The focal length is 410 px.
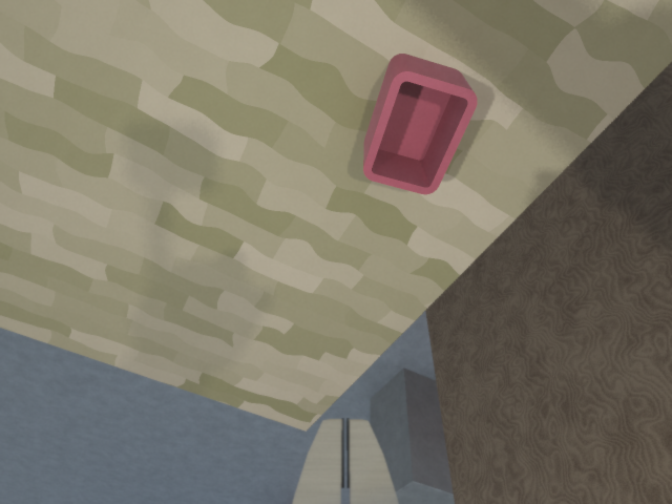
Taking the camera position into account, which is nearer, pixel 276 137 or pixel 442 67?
pixel 442 67

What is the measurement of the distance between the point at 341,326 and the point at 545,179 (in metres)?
0.32

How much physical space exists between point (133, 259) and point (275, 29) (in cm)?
33.9

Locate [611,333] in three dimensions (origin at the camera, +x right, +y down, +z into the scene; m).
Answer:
(0.451, 0.133, 0.678)

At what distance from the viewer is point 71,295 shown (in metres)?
0.58

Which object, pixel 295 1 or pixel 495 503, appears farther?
pixel 495 503

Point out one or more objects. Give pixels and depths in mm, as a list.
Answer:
- bin (417, 124): 402 mm

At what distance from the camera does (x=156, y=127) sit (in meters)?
0.42

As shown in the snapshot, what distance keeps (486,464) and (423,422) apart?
39.40 inches

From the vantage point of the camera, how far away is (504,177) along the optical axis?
434 mm

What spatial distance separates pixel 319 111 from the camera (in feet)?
1.32

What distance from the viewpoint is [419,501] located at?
1.61 meters

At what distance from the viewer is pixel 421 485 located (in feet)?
5.02

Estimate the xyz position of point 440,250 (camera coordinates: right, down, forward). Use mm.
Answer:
(125, -2, 496)

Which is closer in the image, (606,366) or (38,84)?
(38,84)

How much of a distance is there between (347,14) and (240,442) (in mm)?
2540

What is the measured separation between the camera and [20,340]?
198.0 centimetres

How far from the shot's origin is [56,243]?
0.53 m
